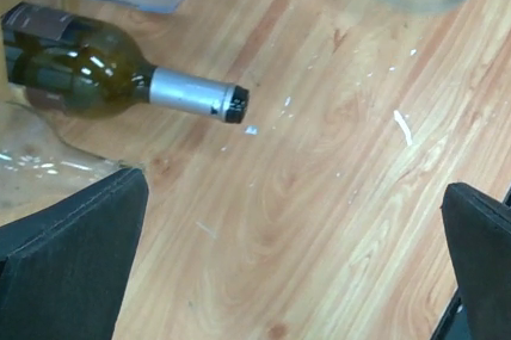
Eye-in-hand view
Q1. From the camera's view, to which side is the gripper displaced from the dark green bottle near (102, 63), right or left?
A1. right

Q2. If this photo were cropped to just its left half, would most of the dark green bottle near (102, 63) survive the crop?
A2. yes

